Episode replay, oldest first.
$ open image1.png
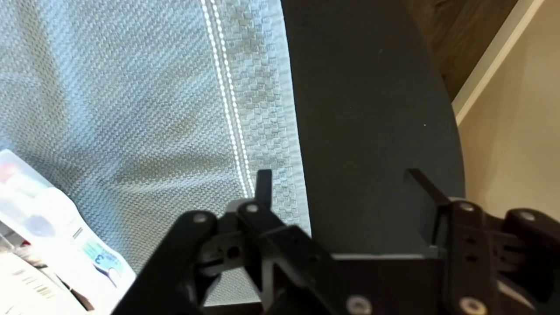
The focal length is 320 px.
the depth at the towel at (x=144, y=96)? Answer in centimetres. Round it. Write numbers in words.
Thirty centimetres.
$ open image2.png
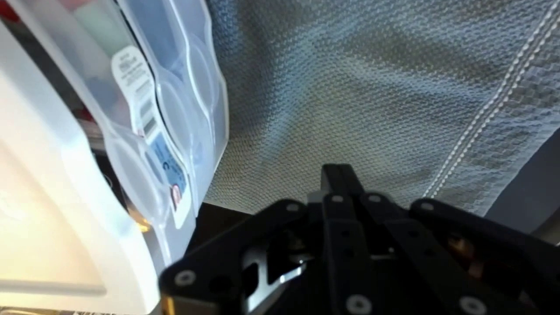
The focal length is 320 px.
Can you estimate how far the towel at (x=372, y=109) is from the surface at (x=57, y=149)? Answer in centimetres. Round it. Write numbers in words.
Twenty-three centimetres.
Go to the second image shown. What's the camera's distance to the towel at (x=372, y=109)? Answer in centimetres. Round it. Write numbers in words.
Twenty-seven centimetres.
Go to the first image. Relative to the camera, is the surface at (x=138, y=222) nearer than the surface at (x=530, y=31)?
Yes.
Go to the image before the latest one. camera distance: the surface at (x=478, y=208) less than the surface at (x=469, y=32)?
Yes.
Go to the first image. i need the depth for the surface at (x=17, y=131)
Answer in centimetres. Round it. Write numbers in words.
Thirty-one centimetres.
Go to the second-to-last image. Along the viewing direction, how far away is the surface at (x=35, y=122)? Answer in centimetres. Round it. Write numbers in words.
Thirty-one centimetres.
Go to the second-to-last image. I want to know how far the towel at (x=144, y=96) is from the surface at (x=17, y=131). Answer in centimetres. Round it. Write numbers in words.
Fourteen centimetres.
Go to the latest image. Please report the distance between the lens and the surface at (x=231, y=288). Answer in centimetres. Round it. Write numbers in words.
Nine centimetres.
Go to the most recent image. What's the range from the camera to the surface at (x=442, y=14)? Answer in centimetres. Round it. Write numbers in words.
Twenty-two centimetres.
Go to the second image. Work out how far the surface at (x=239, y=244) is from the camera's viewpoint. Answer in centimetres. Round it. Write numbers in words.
Ten centimetres.
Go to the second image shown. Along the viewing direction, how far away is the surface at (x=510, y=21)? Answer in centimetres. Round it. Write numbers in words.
Twenty-two centimetres.
